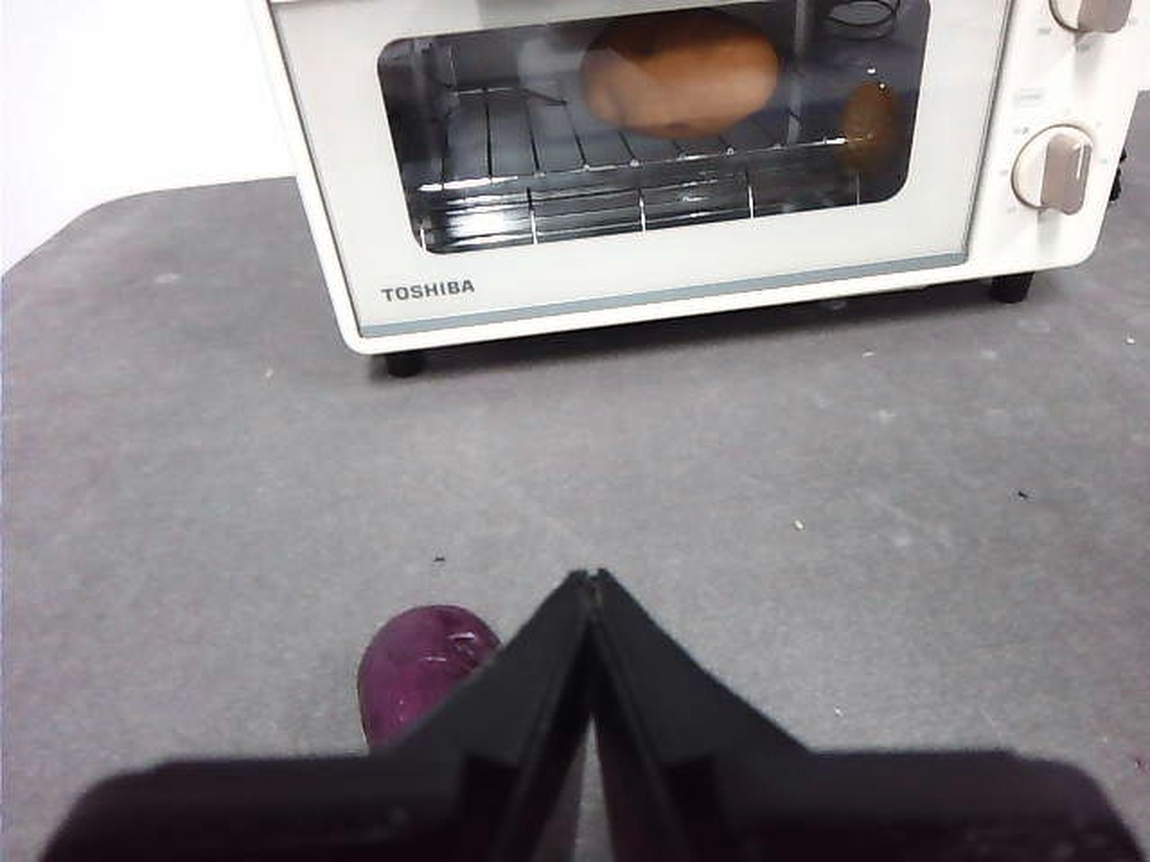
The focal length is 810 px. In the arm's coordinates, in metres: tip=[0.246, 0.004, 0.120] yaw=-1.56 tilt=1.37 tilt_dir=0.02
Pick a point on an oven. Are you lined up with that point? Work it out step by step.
Oven: pixel (683, 270)
Going straight down, the gripper lands: below the image
Error right in the image ≈ 0.041 m
Error up in the image ≈ 0.275 m
Image right, in the arm's axes = (cos(yaw), sin(yaw)) = (cos(-1.56), sin(-1.56)) = (0.011, -1.000)
Image up, in the arm's axes = (-sin(yaw), cos(yaw)) = (1.000, 0.011)
Move = error right × image right + error up × image up = 0.041 × (0.011, -1.000) + 0.275 × (1.000, 0.011) = (0.275, -0.038) m
Goal = tip + move = (0.246, 0.004) + (0.275, -0.038) = (0.521, -0.034) m
Length of the move = √(0.275² + (-0.038)²) = 0.278 m
Lined up (within 0.02 m)? 0.278 ≥ 0.02, so no
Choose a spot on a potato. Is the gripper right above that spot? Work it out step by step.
Potato: pixel (681, 74)
Going straight down, the gripper lands: below the image
Error right in the image ≈ 0.040 m
Error up in the image ≈ 0.272 m
Image right, in the arm's axes = (cos(yaw), sin(yaw)) = (cos(-1.56), sin(-1.56)) = (0.011, -1.000)
Image up, in the arm's axes = (-sin(yaw), cos(yaw)) = (1.000, 0.011)
Move = error right × image right + error up × image up = 0.040 × (0.011, -1.000) + 0.272 × (1.000, 0.011) = (0.272, -0.037) m
Goal = tip + move = (0.246, 0.004) + (0.272, -0.037) = (0.518, -0.033) m
Length of the move = √(0.272² + (-0.037)²) = 0.275 m
Lined up (within 0.02 m)? 0.275 ≥ 0.02, so no
